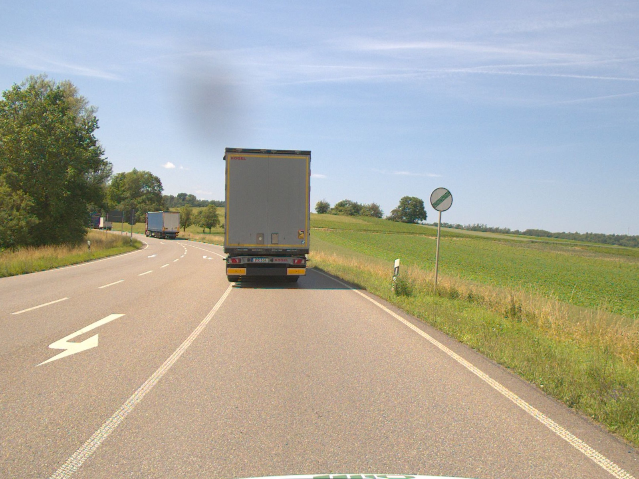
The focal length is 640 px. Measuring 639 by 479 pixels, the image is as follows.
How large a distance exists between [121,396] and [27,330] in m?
4.98

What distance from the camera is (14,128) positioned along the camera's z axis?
50305 mm

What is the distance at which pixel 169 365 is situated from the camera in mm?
7723

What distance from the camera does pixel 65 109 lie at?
5574cm

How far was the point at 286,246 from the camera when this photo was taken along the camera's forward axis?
61.5 ft

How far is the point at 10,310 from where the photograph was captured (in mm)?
12776

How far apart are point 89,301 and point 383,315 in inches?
261

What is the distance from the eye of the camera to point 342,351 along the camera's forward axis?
8.80 m

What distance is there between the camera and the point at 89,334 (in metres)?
9.89

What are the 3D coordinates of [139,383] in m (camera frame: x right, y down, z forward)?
(-1.85, 1.42, 6.68)

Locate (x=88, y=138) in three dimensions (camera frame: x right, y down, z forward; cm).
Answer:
(-1986, -830, 5587)

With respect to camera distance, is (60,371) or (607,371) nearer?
(607,371)

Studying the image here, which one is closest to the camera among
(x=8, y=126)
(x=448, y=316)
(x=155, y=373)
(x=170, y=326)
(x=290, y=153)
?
(x=155, y=373)

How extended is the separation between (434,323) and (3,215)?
37.5 m

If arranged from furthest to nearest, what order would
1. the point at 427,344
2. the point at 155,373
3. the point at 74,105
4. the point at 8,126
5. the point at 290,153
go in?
the point at 74,105 > the point at 8,126 > the point at 290,153 > the point at 427,344 > the point at 155,373

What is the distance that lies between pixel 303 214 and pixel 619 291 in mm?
33509

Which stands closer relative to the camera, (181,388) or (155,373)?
(181,388)

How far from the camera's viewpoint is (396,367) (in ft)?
25.4

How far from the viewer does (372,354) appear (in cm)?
859

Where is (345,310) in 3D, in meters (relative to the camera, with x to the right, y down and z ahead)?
(0.56, 1.44, 13.65)

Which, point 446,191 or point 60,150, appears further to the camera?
point 60,150

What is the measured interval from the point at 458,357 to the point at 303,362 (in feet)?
6.81

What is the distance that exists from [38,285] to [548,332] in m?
14.5
